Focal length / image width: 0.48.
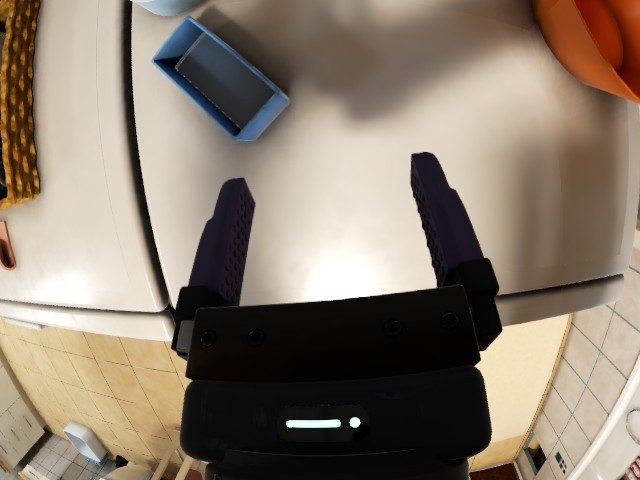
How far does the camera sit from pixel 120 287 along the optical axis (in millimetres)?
324

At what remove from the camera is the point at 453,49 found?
0.221 metres

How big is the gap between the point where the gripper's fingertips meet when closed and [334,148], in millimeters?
141

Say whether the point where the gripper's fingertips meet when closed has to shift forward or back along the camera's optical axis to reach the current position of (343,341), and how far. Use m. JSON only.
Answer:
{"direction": "back", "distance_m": 0.063}

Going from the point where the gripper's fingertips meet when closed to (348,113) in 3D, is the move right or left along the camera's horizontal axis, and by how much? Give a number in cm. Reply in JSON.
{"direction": "right", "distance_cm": 2.1}

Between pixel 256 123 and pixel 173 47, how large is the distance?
0.110m

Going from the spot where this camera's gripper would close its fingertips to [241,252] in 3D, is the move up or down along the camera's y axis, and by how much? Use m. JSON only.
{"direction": "down", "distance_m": 0.031}

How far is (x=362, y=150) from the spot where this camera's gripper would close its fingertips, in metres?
0.142

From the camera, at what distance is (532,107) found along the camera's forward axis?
22.6 centimetres

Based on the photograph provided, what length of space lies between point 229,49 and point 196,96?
0.156 feet

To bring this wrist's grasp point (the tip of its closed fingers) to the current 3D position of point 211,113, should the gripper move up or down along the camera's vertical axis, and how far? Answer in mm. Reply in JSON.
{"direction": "up", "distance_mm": 72}

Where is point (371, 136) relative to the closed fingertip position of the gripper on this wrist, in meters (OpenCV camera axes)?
(0.040, -0.063, 0.124)

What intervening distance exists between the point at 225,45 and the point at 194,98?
48 millimetres

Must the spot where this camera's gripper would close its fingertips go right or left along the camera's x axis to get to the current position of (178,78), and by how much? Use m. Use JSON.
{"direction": "left", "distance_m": 0.124}

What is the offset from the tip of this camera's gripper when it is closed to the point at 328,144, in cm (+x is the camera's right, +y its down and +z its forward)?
(0.4, -5.6, 13.0)

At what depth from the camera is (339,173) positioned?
26.4 centimetres

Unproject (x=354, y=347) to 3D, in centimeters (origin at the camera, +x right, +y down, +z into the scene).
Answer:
(0.7, 2.3, 6.4)

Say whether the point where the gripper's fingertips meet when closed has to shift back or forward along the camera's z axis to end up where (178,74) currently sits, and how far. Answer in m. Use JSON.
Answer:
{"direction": "forward", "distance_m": 0.102}

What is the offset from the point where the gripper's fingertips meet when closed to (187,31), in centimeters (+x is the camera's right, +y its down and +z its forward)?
(-11.7, -15.3, 7.9)

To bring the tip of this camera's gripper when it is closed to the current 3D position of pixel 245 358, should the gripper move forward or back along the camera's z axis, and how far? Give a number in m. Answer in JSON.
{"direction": "back", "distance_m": 0.062}
